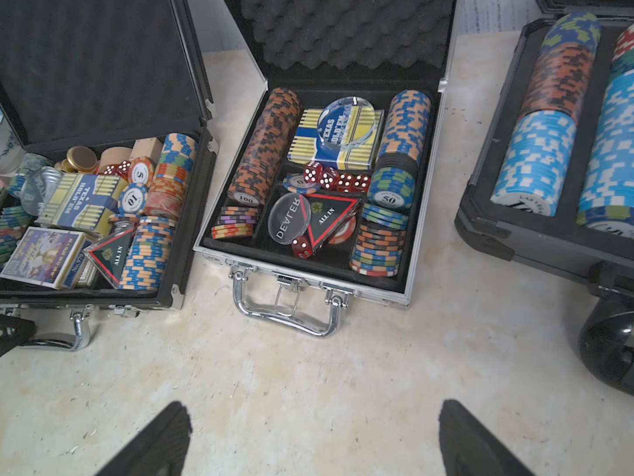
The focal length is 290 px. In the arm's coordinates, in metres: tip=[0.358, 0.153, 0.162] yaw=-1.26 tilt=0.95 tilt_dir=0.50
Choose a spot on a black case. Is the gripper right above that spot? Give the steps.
Black case: at (625, 269)
Going straight down, the gripper lands at: (366, 396)
Offset right in the image ≈ 0.165 m
Offset up in the image ≈ 0.066 m
Image right, in the arm's axes = (cos(yaw), sin(yaw)) = (cos(-1.26), sin(-1.26)) = (0.306, -0.952)
Image up, in the arm's axes = (-sin(yaw), cos(yaw)) = (0.952, 0.306)
Move = offset right × image right + offset up × image up = 0.165 × (0.306, -0.952) + 0.066 × (0.952, 0.306) = (0.113, -0.137) m
Target = tip + move = (0.358, 0.153) + (0.113, -0.137) = (0.471, 0.016) m
Distance to move = √(0.113² + (-0.137)²) = 0.178 m
Lined up (within 0.02 m)? 0.178 ≥ 0.02, so no
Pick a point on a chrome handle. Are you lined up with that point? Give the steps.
Chrome handle: at (291, 318)
Going straight down, the gripper lands at: (366, 396)
Offset right in the image ≈ -0.062 m
Offset up in the image ≈ 0.057 m
Image right, in the arm's axes = (cos(yaw), sin(yaw)) = (cos(-1.26), sin(-1.26)) = (0.306, -0.952)
Image up, in the arm's axes = (-sin(yaw), cos(yaw)) = (0.952, 0.306)
Move = offset right × image right + offset up × image up = -0.062 × (0.306, -0.952) + 0.057 × (0.952, 0.306) = (0.035, 0.076) m
Target = tip + move = (0.358, 0.153) + (0.035, 0.076) = (0.393, 0.229) m
Distance to move = √(0.035² + 0.076²) = 0.084 m
Lined up (within 0.02 m)? 0.084 ≥ 0.02, so no
